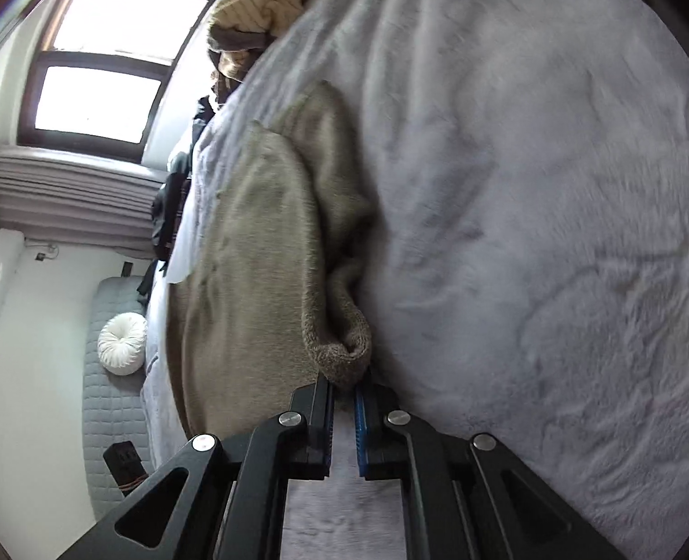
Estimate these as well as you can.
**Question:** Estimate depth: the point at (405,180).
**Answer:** 121 mm

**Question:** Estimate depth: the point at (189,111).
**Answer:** 1361 mm

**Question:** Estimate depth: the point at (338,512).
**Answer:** 105 mm

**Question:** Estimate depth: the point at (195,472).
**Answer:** 51 mm

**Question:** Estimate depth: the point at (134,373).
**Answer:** 1137 mm

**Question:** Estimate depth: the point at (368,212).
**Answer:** 135 mm

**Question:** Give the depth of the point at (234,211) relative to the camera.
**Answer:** 283 mm

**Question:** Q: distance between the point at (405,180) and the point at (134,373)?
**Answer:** 1626 mm

